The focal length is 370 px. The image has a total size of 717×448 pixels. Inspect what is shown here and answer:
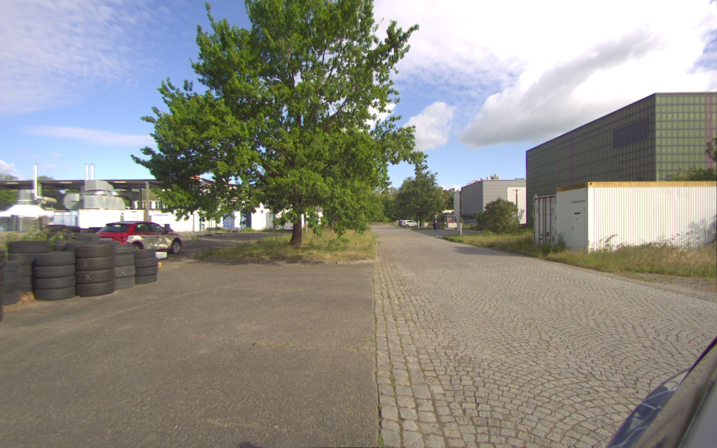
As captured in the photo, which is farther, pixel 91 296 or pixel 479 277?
pixel 479 277

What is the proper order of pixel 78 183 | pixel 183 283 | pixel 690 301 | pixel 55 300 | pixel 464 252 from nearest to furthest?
1. pixel 690 301
2. pixel 55 300
3. pixel 183 283
4. pixel 464 252
5. pixel 78 183

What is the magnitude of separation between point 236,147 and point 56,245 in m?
5.41

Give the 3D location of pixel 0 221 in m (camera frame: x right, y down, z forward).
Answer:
(-47.61, 0.21, 49.90)

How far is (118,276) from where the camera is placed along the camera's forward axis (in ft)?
26.9

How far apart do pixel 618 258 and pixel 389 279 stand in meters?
7.66

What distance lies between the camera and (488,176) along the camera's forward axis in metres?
74.2

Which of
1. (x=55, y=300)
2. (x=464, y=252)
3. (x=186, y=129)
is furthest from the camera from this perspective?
(x=464, y=252)

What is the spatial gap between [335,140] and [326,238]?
10381 mm

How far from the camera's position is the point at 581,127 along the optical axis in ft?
122

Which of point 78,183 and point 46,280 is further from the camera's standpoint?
point 78,183

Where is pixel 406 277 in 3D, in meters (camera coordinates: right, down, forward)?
(1.42, 1.51, 10.00)

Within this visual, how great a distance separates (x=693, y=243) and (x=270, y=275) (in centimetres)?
1511

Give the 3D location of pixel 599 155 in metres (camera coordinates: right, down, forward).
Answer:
(22.76, -5.77, 34.34)

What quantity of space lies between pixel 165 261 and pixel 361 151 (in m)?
8.27

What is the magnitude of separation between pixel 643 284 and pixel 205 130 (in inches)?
485

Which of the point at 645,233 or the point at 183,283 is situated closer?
the point at 183,283

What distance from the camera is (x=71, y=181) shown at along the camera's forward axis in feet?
170

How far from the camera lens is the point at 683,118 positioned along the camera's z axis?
2707 centimetres

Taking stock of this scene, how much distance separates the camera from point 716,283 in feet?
27.0

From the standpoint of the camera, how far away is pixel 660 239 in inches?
538

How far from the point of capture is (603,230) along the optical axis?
13.8m

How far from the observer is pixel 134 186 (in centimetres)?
5918
